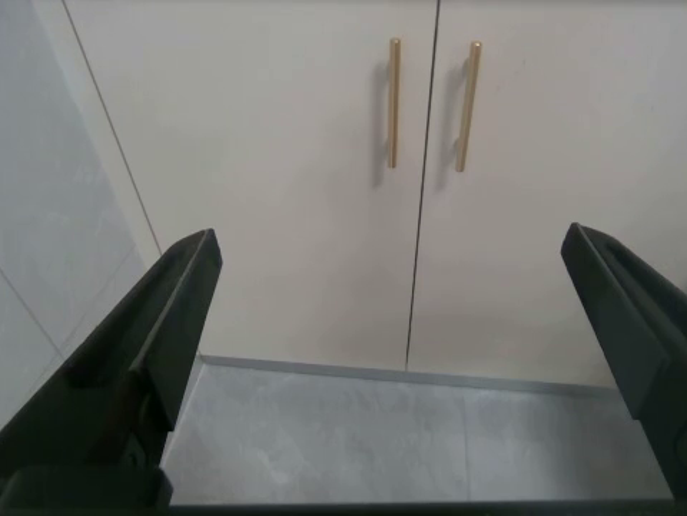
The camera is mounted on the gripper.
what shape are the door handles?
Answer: long, thin straight bars
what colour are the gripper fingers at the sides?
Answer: They're a very dark grey, close to black.
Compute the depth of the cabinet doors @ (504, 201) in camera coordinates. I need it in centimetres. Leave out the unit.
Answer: 59
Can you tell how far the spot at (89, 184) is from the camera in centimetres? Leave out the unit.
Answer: 61
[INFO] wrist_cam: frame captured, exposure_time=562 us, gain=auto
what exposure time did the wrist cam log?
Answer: It logged an exposure time of 562 us.
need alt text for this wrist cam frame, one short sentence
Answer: Open gripper jaws in front of a closed two-door cabinet on a tiled floor.
